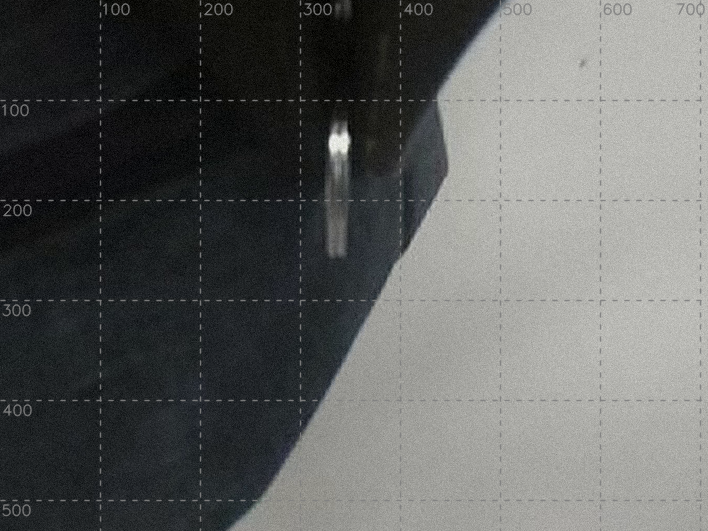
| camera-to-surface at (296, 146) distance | 109 millimeters |
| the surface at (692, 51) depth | 275 millimeters |
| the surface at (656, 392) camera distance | 335 millimeters |
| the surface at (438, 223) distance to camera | 309 millimeters |
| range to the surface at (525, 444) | 354 millimeters |
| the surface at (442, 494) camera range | 372 millimeters |
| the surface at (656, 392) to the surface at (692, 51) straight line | 115 millimeters |
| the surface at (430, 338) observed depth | 332 millimeters |
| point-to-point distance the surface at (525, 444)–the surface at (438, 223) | 94 millimeters |
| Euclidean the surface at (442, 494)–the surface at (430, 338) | 73 millimeters |
